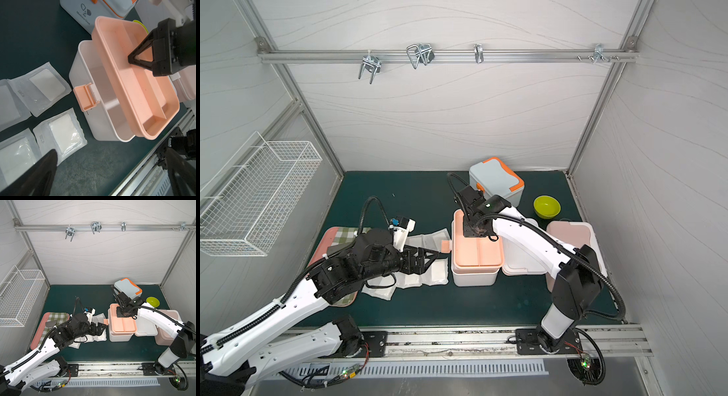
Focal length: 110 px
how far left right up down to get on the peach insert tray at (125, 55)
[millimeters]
33 millimetres to the right; 51 millimetres up.
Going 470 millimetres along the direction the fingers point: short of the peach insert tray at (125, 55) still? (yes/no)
No.
